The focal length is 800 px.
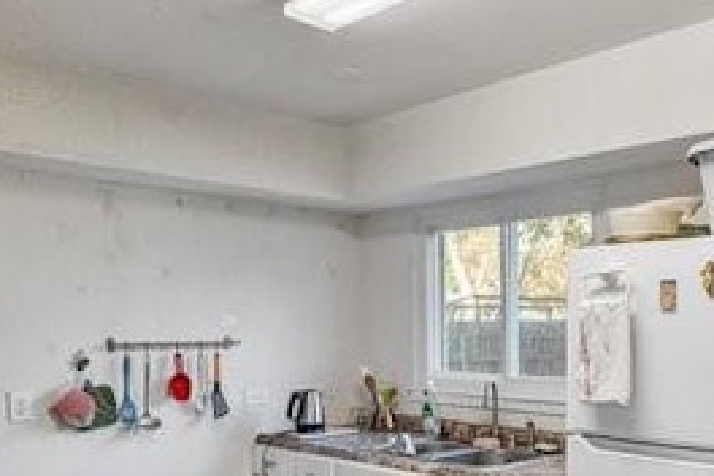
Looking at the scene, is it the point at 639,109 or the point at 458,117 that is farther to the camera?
the point at 458,117

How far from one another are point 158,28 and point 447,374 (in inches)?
77.6

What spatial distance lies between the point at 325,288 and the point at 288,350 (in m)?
0.39

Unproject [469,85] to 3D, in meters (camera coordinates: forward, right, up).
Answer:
(3.15, 0.45, 0.58)

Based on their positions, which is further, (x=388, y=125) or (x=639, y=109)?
(x=388, y=125)

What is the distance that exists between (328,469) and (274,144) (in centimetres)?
141

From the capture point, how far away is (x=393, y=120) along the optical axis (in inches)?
143

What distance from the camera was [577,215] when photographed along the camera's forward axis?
330 centimetres

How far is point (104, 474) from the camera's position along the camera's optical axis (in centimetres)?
350

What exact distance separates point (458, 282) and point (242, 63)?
147 centimetres

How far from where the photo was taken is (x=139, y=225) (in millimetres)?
3706

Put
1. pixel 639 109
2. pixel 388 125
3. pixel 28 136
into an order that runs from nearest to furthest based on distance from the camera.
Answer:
pixel 639 109 → pixel 28 136 → pixel 388 125

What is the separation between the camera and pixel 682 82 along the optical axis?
243 cm

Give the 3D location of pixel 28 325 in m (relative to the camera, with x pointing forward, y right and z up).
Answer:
(3.42, -1.23, -0.36)

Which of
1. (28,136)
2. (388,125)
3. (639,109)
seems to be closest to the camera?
(639,109)

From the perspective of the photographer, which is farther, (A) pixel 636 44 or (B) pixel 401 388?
(B) pixel 401 388

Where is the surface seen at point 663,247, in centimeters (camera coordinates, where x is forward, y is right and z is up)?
(202, 81, -2)

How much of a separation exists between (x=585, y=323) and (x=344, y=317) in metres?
2.24

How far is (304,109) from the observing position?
143 inches

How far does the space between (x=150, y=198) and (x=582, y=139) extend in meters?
1.93

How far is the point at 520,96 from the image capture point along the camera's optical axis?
3.00 m

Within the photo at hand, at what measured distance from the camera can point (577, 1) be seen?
7.56ft

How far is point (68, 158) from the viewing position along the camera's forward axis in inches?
125
